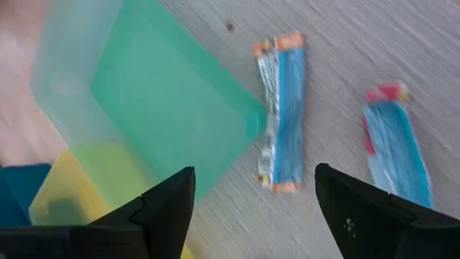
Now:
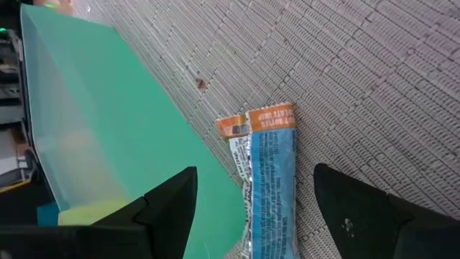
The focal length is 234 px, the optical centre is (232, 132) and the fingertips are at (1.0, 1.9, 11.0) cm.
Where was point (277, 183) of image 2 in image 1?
[294, 82]
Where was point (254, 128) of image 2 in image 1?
[279, 47]
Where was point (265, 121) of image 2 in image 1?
[286, 43]
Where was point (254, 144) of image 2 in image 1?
[280, 57]
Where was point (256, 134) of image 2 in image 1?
[280, 51]
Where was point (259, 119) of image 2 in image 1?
[282, 42]
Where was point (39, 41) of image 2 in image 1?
out of view
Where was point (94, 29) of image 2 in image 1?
out of view
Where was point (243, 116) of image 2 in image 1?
[271, 41]
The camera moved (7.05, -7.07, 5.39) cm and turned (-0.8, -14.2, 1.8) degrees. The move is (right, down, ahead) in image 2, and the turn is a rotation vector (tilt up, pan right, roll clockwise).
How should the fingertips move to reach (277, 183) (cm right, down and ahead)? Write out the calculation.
In image 1: (294, 82)
Lens distortion: small
Corrected for the turn = (294, 82) rotated by (0.8, 14.2, -1.8) degrees = (360, 70)
Parallax in y = 70 - 183 = -113 px
Pixels from centre = 70 - 132 = -62 px
Depth = (focal length × move down - pixels from centre × move ahead) / parallax = (234 × (-7.07) - (-62) × 5.39) / (-113) = (-1654.38 - (-334.18)) / (-113) = -1320.2 / (-113) = 11.7 cm
Right of the camera = (x - centre x) × depth / focal length = (277 - 232) × 11.7 / 234 = 2.2 cm
Down from the camera = (y - centre y) × depth / focal length = (183 - 132) × 11.7 / 234 = 2.5 cm
Offset = (right, down, depth) - fingertips = (2.2, 2.5, 11.7) - (1.0, 1.9, 11.0) = (1.2, 0.6, 0.7) cm
If I closed now, would that point be between the fingertips? yes
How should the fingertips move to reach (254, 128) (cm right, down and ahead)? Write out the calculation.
In image 1: (279, 47)
Lens distortion: small
Corrected for the turn = (279, 47) rotated by (0.8, 14.2, -1.8) degrees = (341, 33)
Parallax in y = 33 - 128 = -95 px
Pixels from centre = 33 - 132 = -99 px
Depth = (focal length × move down - pixels from centre × move ahead) / parallax = (234 × (-7.07) - (-99) × 5.39) / (-95) = (-1654.38 - (-533.61)) / (-95) = -1120.77 / (-95) = 11.8 cm
Right of the camera = (x - centre x) × depth / focal length = (254 - 232) × 11.8 / 234 = 1.1 cm
Down from the camera = (y - centre y) × depth / focal length = (128 - 132) × 11.8 / 234 = -0.2 cm
Offset = (right, down, depth) - fingertips = (1.1, -0.2, 11.8) - (1.0, 1.9, 11.0) = (0.1, -2.1, 0.8) cm
If I closed now, would that point be between the fingertips? no
